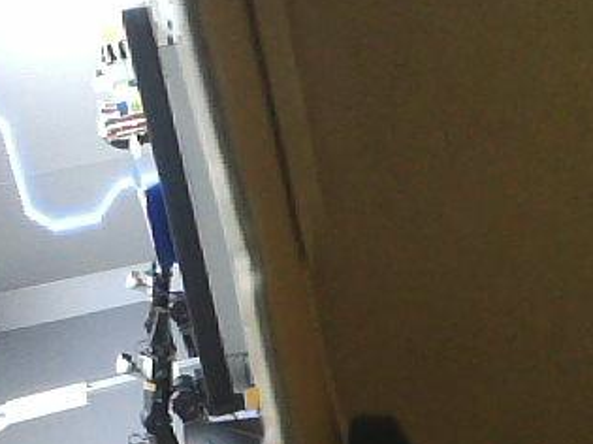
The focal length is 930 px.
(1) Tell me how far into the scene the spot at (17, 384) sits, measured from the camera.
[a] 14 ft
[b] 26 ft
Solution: [a]
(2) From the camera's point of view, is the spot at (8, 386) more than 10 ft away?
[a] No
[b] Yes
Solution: [b]
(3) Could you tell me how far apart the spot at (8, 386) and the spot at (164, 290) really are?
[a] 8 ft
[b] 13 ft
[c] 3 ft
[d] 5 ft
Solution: [a]
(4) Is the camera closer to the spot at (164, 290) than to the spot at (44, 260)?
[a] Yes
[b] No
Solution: [a]
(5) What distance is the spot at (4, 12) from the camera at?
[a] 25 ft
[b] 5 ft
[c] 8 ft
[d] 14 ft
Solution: [d]
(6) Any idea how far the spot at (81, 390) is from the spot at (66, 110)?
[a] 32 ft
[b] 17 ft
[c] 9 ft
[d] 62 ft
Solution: [c]
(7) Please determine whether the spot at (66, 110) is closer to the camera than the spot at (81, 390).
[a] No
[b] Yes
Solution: [a]
